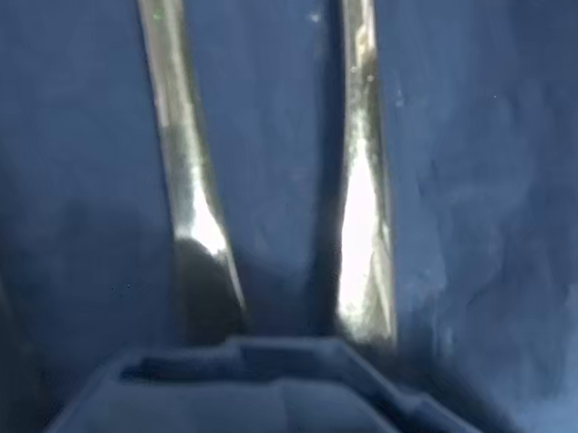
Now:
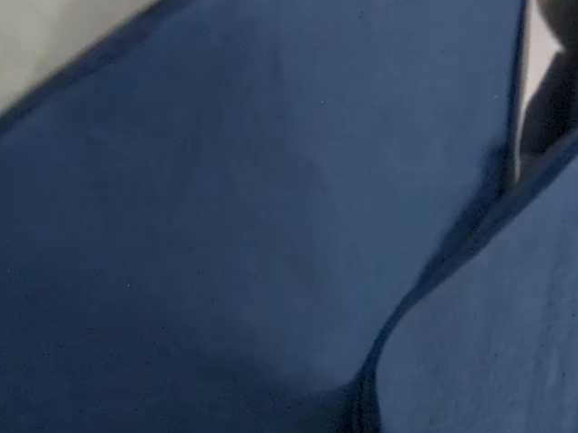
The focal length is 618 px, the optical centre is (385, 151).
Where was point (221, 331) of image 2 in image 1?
out of view
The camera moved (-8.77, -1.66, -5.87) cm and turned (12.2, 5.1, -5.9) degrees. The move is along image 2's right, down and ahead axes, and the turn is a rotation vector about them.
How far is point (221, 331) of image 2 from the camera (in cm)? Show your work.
Same point in image 1: out of view, so can't triangulate
Depth by eye ≈ 7.7 cm
